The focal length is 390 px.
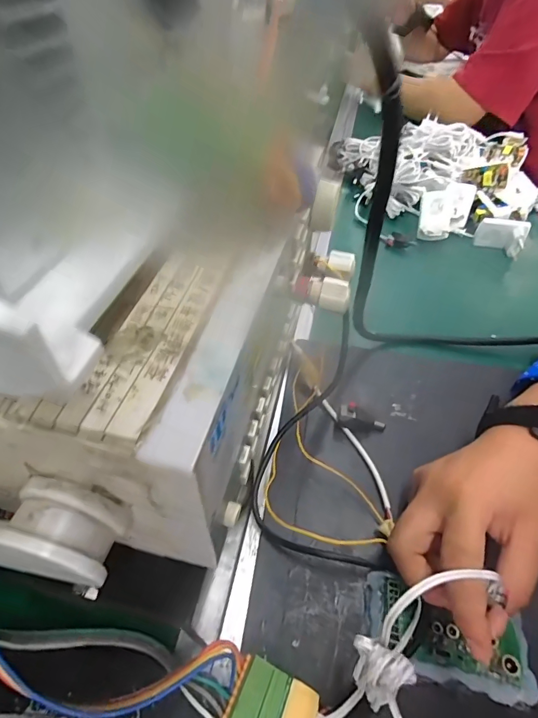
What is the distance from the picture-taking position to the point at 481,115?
0.779 m

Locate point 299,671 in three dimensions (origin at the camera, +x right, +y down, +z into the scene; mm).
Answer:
(17, 178, 223)

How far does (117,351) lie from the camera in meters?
0.117

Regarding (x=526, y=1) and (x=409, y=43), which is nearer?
(x=526, y=1)

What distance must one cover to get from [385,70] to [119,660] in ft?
1.032

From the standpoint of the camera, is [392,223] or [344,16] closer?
[344,16]

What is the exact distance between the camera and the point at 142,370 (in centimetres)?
11.2

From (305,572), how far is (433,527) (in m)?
0.088

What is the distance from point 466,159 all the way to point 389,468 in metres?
0.515

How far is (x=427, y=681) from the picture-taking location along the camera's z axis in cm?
22.0

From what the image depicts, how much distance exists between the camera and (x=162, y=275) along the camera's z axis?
141 millimetres

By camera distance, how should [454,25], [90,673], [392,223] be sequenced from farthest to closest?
[454,25]
[392,223]
[90,673]

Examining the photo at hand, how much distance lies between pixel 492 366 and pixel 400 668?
30.3cm

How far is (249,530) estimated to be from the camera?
0.904 ft

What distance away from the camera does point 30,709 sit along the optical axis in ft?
0.672

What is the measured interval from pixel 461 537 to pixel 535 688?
0.334 feet

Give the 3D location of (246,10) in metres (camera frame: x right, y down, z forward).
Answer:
(-0.007, -0.112, 0.126)

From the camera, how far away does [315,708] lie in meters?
0.208

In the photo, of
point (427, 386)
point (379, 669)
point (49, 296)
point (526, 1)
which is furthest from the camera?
point (526, 1)

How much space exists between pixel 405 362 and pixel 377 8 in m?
1.074

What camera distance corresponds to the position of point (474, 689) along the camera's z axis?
21.8cm

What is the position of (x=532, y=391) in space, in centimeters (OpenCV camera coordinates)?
(21.1, 2.6, 31.4)

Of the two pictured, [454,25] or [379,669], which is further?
[454,25]
